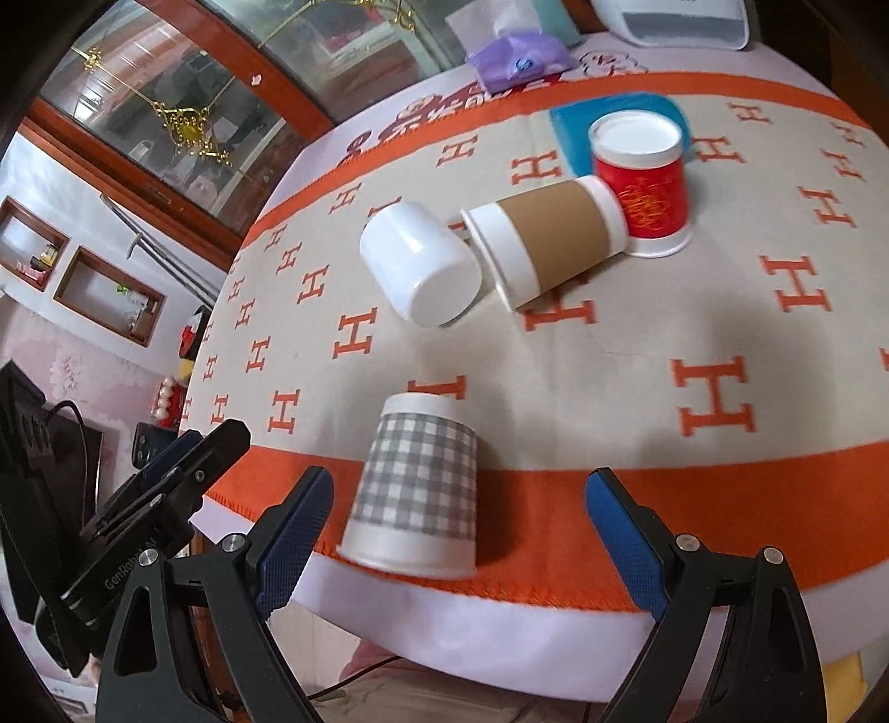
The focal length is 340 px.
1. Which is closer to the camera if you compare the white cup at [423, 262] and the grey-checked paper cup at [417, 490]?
grey-checked paper cup
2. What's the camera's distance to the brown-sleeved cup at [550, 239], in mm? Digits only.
164
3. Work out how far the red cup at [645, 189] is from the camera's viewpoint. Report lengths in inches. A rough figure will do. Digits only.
6
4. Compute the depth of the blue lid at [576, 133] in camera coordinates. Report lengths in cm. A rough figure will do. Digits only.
18
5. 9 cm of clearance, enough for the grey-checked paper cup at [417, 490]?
Yep.
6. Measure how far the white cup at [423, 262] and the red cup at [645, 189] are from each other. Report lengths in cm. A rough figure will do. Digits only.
14
